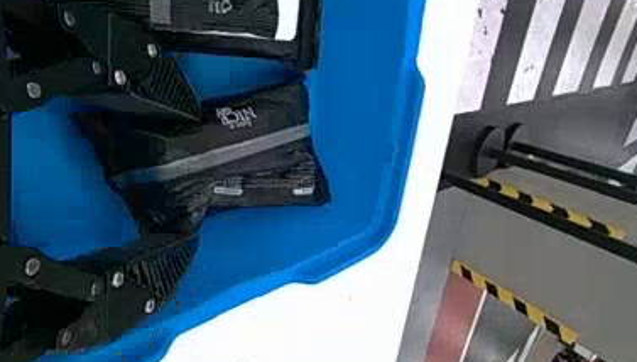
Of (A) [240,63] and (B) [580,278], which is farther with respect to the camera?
(B) [580,278]

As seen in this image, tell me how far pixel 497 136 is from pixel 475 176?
0.929 feet

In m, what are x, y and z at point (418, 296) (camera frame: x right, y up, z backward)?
(0.669, -0.779, -2.458)

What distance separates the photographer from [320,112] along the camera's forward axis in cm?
25.8

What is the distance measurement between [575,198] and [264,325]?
2.396 m

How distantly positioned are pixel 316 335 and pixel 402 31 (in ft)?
1.031

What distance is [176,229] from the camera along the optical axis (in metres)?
0.190

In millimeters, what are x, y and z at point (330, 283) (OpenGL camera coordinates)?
(12, -103, -369)

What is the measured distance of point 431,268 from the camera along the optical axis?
7.966 feet

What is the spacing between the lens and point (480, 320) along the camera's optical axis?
3.629 meters

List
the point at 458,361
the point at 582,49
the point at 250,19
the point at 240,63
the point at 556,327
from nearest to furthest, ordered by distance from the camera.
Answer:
the point at 250,19, the point at 240,63, the point at 556,327, the point at 582,49, the point at 458,361

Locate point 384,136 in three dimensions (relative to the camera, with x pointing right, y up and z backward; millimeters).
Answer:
(42, 29, -232)

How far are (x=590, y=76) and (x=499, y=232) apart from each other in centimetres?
190.8

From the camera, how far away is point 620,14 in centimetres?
300.8

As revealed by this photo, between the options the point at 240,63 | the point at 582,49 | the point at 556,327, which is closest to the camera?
the point at 240,63

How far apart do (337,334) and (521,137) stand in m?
2.599

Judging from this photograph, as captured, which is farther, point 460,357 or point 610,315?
point 460,357

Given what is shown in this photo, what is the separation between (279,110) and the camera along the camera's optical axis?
214 mm

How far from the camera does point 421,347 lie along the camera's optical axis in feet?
9.412

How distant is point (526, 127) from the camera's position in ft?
8.320

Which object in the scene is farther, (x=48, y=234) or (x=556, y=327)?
(x=556, y=327)

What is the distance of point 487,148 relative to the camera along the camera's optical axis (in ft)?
7.319

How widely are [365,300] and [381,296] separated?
0.029 m
